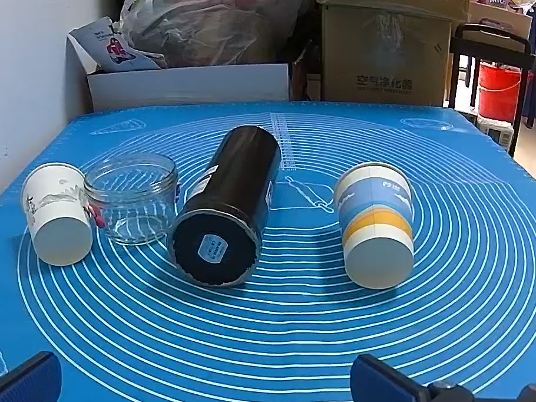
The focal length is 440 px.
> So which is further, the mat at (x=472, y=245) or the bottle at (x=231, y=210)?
Looks like the mat.
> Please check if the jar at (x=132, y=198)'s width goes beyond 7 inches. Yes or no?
No.
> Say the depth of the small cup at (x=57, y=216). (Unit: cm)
Depth: 34.8 centimetres.
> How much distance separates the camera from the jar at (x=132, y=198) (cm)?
Maybe 37.9 centimetres.
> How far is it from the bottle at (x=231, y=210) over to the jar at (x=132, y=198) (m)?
Close to 0.111 metres.
